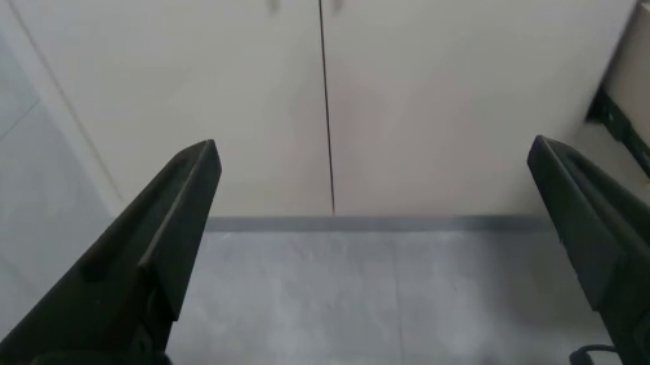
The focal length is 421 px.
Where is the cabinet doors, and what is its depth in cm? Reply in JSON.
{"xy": [452, 49], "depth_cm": 59.0}
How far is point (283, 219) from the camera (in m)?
0.925
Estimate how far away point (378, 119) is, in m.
0.673
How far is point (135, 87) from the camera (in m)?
0.623
